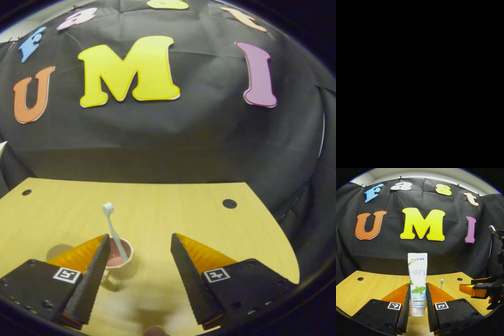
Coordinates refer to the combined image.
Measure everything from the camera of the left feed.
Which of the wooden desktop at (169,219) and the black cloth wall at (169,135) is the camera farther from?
The black cloth wall is farther.
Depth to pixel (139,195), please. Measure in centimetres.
The depth is 49.6 cm.
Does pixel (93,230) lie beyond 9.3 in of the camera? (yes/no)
Yes.
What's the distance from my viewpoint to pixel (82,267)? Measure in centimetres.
Roughly 6.7 cm from the viewpoint.
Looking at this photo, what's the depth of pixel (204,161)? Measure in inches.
21.4 in or so.
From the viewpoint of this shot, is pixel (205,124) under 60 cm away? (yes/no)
Yes.
